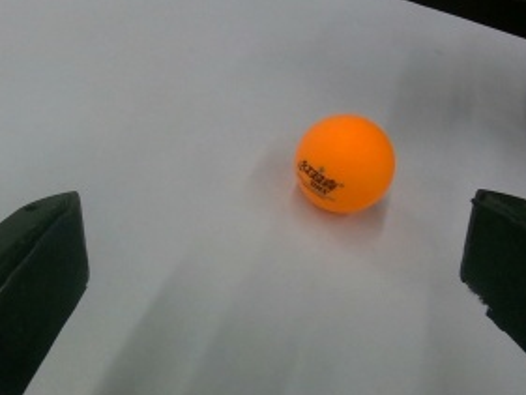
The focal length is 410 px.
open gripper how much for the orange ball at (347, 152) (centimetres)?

Around 3.8 cm across.

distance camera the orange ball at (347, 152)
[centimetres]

It's 15.0 cm away.

